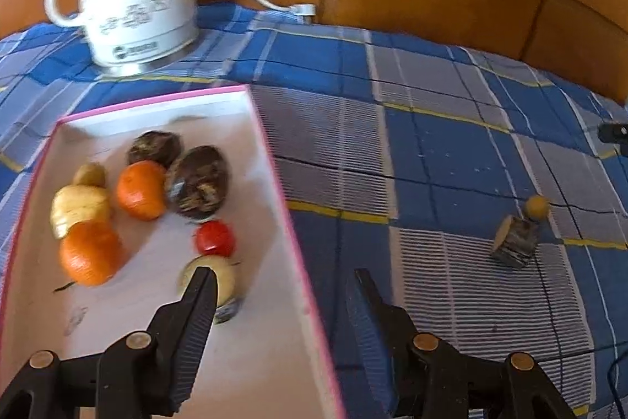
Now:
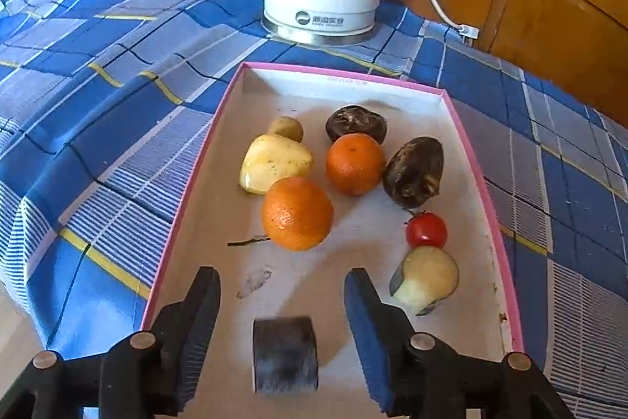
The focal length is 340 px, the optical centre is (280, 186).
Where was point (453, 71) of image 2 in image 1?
[279, 57]
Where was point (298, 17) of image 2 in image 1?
[116, 54]
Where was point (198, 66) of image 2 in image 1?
[35, 129]
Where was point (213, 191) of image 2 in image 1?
[40, 247]
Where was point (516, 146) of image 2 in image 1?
[349, 114]
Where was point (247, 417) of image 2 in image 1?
out of view
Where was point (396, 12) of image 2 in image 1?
[226, 13]
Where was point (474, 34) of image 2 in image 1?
[309, 11]
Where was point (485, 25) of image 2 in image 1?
out of view
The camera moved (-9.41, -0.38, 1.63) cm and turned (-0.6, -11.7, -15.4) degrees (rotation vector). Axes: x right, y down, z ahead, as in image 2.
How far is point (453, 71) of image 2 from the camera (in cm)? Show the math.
Same point in image 1: (279, 57)
Lens distortion: too large to triangulate
Estimated depth ≈ 36.1 cm
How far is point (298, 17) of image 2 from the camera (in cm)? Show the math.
Same point in image 1: (116, 54)
Lens distortion: too large to triangulate
Estimated depth ≈ 36.1 cm
